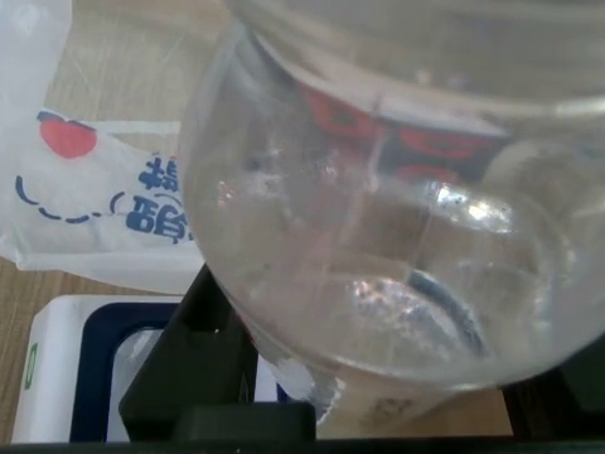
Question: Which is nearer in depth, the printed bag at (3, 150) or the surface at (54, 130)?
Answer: the printed bag at (3, 150)

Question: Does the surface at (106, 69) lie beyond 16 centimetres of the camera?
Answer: yes

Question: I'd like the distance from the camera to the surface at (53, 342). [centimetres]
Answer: 15.9 centimetres

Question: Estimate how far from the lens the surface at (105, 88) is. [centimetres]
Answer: 26.3 centimetres

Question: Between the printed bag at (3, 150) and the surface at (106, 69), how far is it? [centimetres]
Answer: 14.5 centimetres

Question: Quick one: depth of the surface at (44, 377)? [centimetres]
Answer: 15.5 centimetres

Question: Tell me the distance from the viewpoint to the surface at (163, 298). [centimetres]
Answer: 18.0 centimetres

